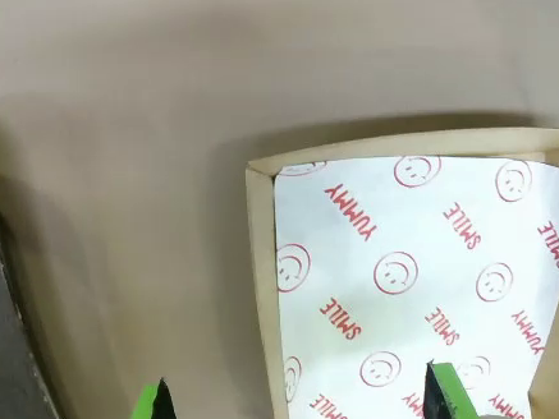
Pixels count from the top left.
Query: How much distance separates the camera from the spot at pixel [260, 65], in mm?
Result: 157 mm
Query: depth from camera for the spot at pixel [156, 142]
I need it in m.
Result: 0.161 m
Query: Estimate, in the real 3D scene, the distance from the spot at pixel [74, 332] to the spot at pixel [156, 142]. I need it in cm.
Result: 8.6 cm
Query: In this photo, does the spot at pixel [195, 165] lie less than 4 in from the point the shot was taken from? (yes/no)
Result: no
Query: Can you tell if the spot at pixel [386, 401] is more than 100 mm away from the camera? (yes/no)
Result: yes
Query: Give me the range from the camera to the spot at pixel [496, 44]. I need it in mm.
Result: 158 mm
